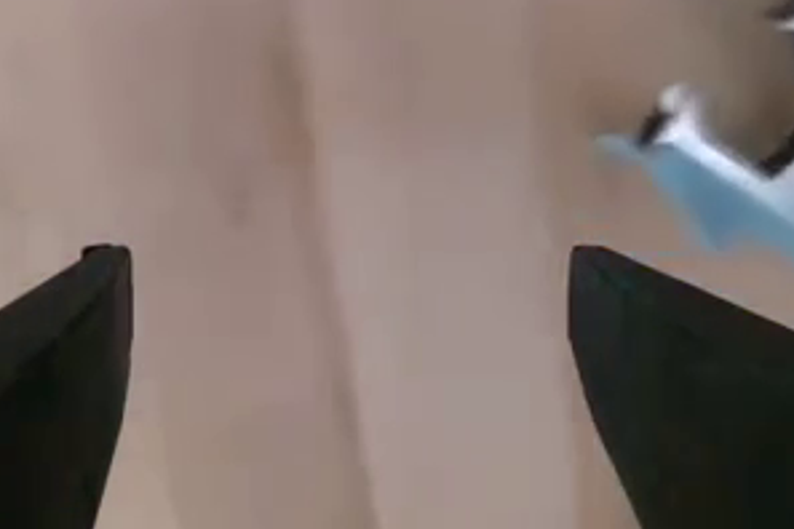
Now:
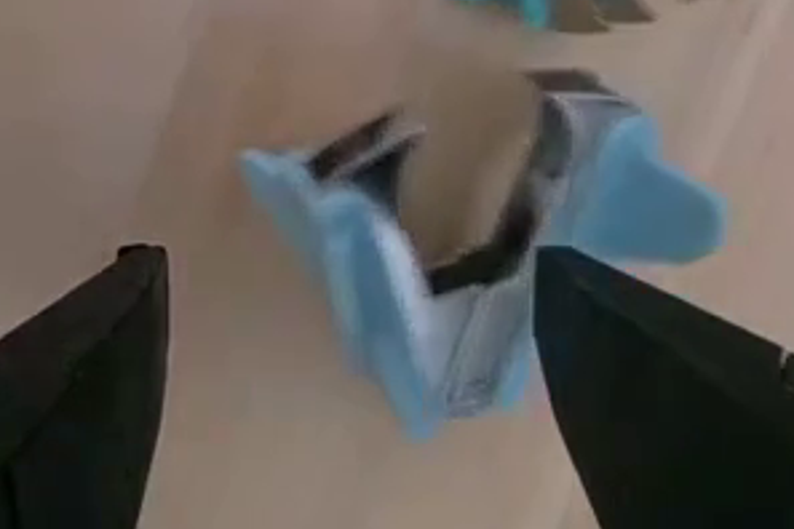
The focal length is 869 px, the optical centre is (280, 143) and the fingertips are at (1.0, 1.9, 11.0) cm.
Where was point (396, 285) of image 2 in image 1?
[735, 183]
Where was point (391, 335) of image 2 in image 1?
[751, 220]
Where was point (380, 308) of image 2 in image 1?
[727, 203]
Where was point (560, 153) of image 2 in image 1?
out of view
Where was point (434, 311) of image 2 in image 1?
[778, 185]
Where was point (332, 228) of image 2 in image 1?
[664, 172]
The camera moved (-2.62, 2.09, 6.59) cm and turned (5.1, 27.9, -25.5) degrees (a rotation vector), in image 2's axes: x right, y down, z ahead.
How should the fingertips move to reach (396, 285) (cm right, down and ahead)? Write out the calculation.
In image 1: (735, 183)
Lens distortion: small
Without the rotation = (735, 183) rotated by (-5.1, -27.9, 25.5) degrees = (221, 338)
Shift in x = 221 − 396 = -175 px
Pixels from centre = 221 − 280 = -59 px
Depth = (focal length × move right − pixels from centre × move ahead) ÷ shift = (869 × (-2.62) − (-59) × 6.59) ÷ (-175) = (-2276.78 − (-388.81)) ÷ (-175) = -1887.97 ÷ (-175) = 10.8 cm
Right of the camera = (x − centre x) × depth ÷ focal length = (396 − 280) × 10.8 ÷ 869 = 1.4 cm
Down from the camera = (y − centre y) × depth ÷ focal length = (285 − 143) × 10.8 ÷ 869 = 1.8 cm
From the fingertips = (right, down, depth) − fingertips = (1.4, 1.8, 10.8) − (1.0, 1.9, 11.0) = (0.4, -0.1, -0.2) cm
Would the fingertips close on that exact spot? yes
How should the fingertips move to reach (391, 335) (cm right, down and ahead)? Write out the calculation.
In image 1: (751, 220)
Lens distortion: small
Without the rotation = (751, 220) rotated by (-5.1, -27.9, 25.5) degrees = (219, 375)
Shift in x = 219 − 391 = -172 px
Pixels from centre = 219 − 280 = -61 px
Depth = (focal length × move right − pixels from centre × move ahead) ÷ shift = (869 × (-2.62) − (-61) × 6.59) ÷ (-172) = (-2276.78 − (-401.99)) ÷ (-172) = -1874.79 ÷ (-172) = 10.9 cm
Right of the camera = (x − centre x) × depth ÷ focal length = (391 − 280) × 10.9 ÷ 869 = 1.4 cm
Down from the camera = (y − centre y) × depth ÷ focal length = (335 − 143) × 10.9 ÷ 869 = 2.4 cm
From the fingertips = (right, down, depth) − fingertips = (1.4, 2.4, 10.9) − (1.0, 1.9, 11.0) = (0.4, 0.5, -0.1) cm
Would the fingertips close on that exact spot? yes
